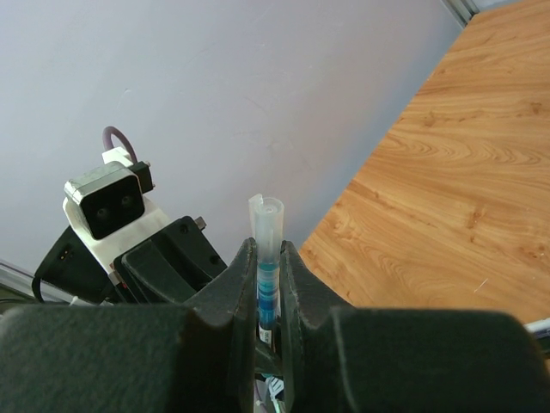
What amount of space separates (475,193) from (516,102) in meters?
0.160

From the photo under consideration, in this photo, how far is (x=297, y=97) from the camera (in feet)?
2.358

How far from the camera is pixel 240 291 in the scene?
8.9 cm

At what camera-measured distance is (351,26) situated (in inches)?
27.75

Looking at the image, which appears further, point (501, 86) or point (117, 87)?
point (117, 87)

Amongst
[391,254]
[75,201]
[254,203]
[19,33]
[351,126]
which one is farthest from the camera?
[351,126]

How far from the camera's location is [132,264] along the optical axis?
0.697 ft

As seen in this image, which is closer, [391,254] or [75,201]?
[75,201]

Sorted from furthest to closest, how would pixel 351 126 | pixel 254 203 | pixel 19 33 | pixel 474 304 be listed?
pixel 351 126 → pixel 19 33 → pixel 474 304 → pixel 254 203

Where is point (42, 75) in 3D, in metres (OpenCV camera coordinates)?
(-0.408, -0.228, 0.586)

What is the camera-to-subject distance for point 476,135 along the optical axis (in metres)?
0.519

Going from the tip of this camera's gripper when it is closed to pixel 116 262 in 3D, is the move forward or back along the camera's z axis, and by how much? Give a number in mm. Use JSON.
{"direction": "forward", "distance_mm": 69}

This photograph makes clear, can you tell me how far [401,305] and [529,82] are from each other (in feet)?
1.257

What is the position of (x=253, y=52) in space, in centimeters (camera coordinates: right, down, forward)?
(-3.8, -30.6, 66.9)

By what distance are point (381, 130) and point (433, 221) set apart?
1.181ft

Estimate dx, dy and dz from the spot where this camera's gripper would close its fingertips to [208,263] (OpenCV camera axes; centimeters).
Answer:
(-3.7, 2.1, 7.9)

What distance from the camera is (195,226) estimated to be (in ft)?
0.796

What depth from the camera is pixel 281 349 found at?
18.5cm

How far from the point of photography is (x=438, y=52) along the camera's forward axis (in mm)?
773

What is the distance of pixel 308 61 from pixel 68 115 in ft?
1.588

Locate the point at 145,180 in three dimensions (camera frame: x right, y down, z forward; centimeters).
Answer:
(-9.3, -1.8, 24.4)

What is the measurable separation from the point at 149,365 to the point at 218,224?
2.399 ft

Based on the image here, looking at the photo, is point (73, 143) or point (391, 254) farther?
point (73, 143)

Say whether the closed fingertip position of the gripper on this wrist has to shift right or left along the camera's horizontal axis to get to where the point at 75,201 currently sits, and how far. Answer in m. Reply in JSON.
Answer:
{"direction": "left", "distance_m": 0.116}

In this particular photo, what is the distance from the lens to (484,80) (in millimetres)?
574

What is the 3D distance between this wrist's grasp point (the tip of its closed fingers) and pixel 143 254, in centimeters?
10.5

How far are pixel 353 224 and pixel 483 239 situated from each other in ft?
0.838
